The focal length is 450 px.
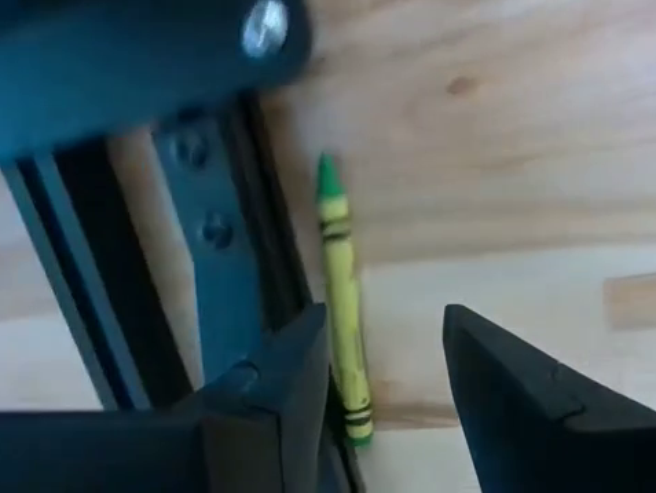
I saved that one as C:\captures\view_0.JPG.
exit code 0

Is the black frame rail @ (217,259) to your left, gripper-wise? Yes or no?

Yes

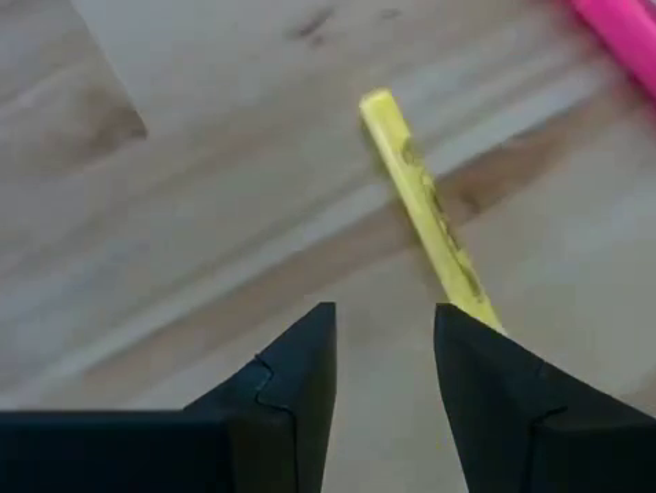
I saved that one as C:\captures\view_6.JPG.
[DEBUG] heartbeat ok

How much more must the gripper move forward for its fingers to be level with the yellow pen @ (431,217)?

About 0.025 meters

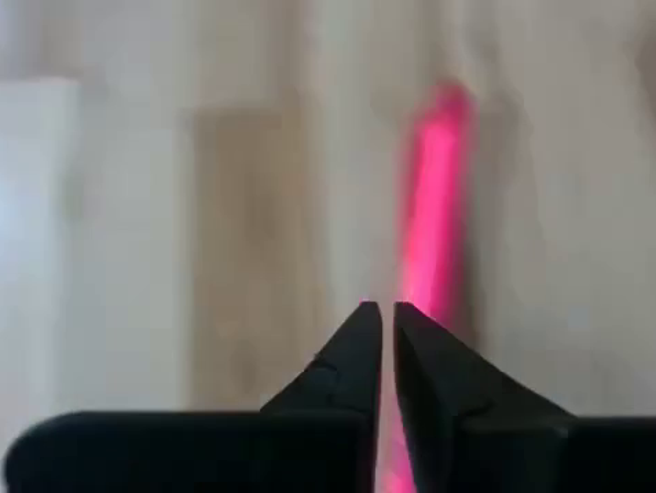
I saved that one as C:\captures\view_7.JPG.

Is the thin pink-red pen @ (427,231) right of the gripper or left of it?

Right

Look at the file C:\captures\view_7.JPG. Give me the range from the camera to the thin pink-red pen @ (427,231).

About 0.131 meters

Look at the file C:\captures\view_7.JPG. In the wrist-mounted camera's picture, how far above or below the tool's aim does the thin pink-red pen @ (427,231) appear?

0.015 meters up

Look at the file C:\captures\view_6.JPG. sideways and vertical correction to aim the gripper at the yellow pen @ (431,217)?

0.012 meters right / 0.021 meters up

